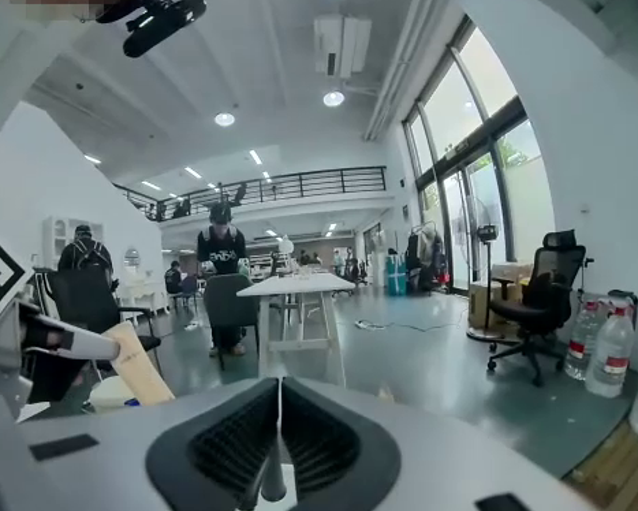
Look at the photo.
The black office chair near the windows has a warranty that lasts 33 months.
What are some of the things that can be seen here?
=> There are people, office chairs, a white table, large clear bottles, cardboard boxes, a standing fan and ceiling lights.
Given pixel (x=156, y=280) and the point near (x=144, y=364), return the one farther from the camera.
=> pixel (x=156, y=280)
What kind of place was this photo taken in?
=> It is a large, bright indoor workspace with a high ceiling, tall windows and an upper level with a railing.
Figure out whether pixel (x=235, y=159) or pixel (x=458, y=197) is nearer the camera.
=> pixel (x=458, y=197)
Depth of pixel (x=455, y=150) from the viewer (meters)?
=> 3.28 m
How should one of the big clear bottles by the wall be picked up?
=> Grip it firmly near the neck, support it from below and keep it upright, since it may be heavy if full.
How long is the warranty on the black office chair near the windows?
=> 33 months
